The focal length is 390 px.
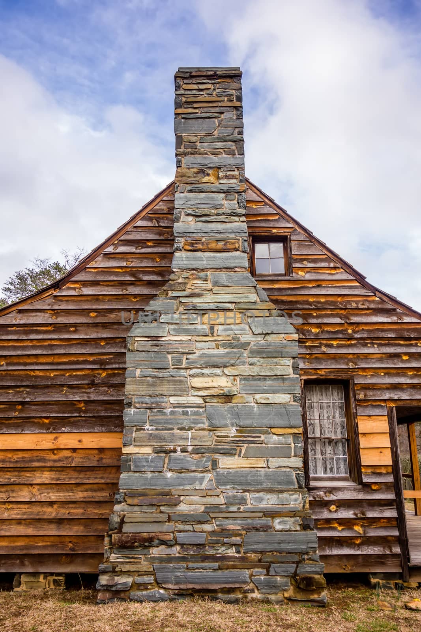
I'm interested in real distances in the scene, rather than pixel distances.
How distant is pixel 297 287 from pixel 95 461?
3932mm

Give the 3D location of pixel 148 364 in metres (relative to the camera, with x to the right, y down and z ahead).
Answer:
(-0.73, 0.57, 4.57)

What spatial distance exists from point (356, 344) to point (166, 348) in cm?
301

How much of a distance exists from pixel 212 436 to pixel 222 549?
113cm

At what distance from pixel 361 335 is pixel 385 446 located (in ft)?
5.35

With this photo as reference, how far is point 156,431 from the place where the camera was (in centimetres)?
439

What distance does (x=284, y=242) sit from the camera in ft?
21.2

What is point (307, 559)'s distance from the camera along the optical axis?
4051 millimetres

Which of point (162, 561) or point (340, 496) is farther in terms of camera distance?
point (340, 496)

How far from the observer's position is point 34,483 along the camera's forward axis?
5434 millimetres

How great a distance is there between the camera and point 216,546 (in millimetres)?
4082

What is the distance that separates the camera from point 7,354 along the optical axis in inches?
225

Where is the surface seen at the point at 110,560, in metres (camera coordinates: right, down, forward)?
(-1.04, 2.53, 4.03)

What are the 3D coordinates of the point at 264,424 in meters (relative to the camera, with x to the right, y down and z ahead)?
(0.61, 1.24, 4.42)

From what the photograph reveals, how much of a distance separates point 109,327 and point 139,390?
1.71m

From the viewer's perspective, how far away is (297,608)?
3840 mm

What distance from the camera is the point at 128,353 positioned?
4605mm

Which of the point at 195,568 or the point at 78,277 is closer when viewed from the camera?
the point at 195,568

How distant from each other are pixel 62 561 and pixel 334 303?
17.4 feet

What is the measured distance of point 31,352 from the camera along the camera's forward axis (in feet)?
18.9
